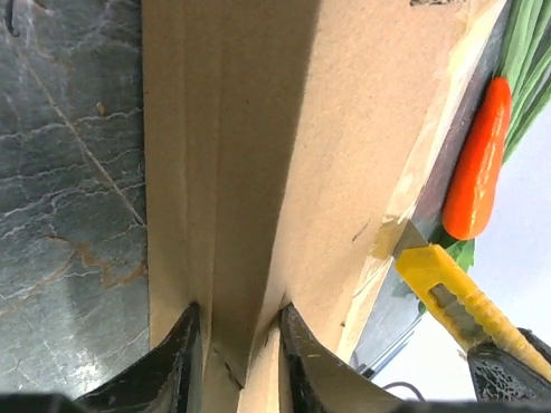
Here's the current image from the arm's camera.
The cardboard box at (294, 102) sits 8 centimeters from the camera.
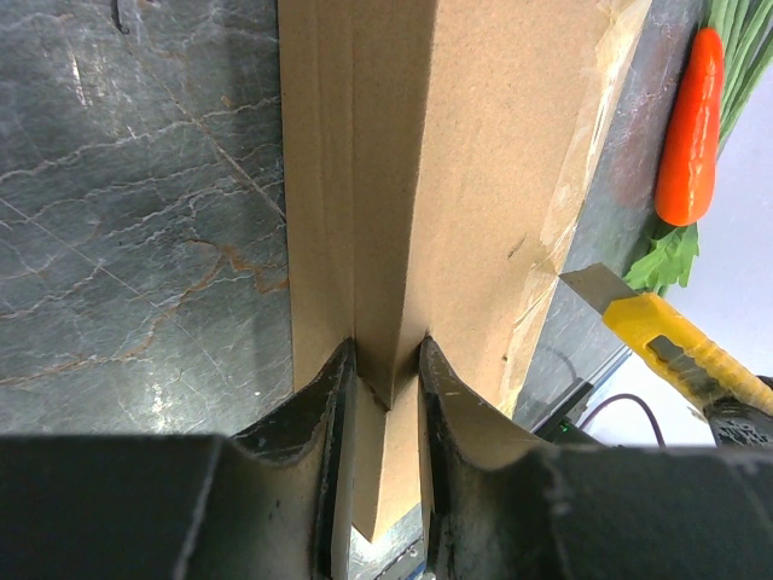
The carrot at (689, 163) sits 37 centimeters from the camera.
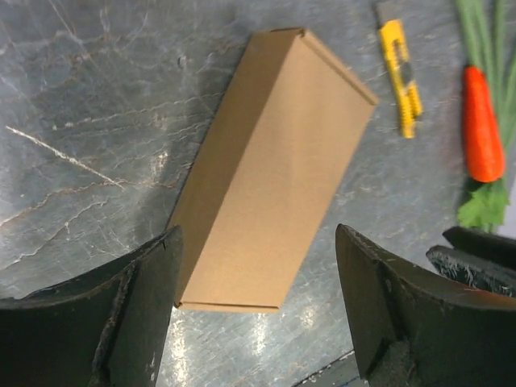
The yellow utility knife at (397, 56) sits 29 centimeters from the camera.
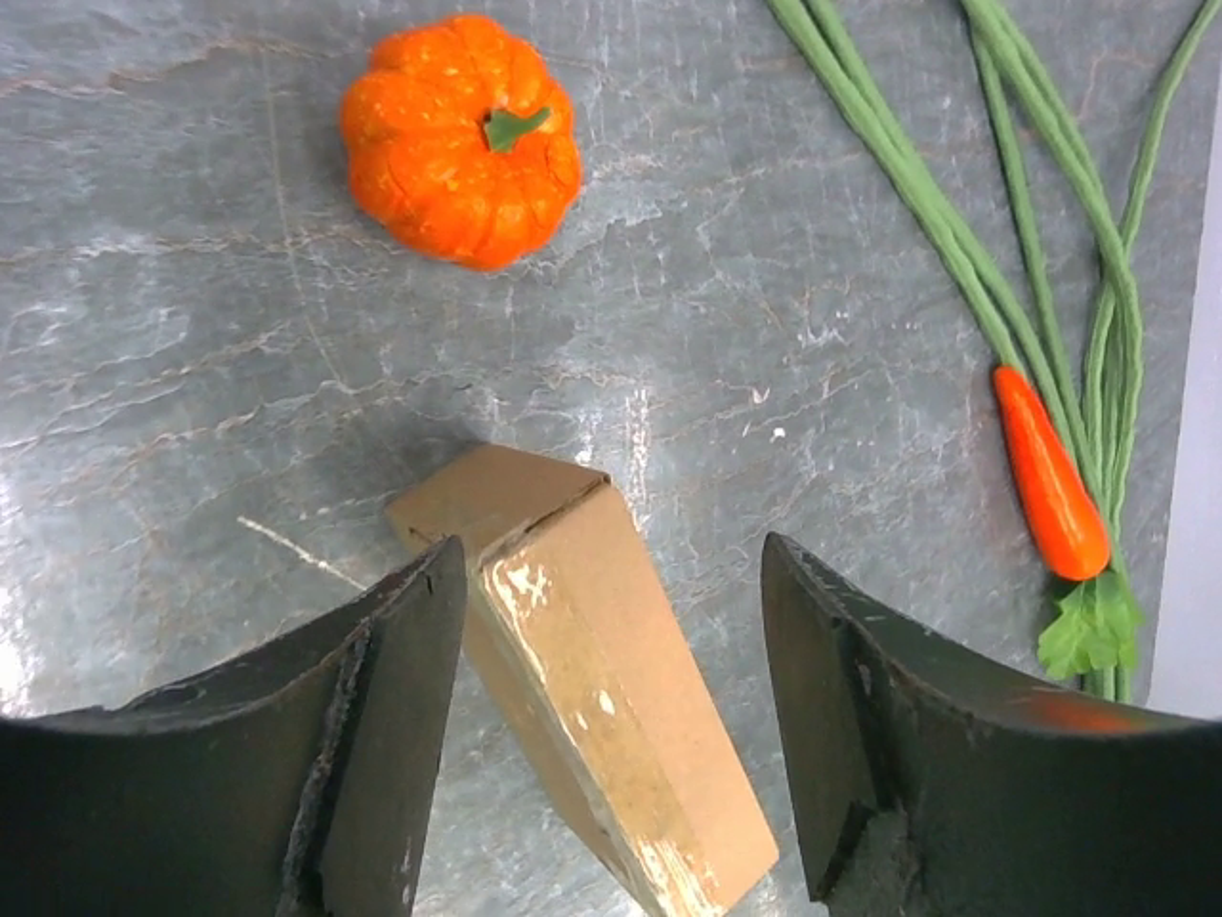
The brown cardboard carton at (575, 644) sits 23 centimeters from the camera.
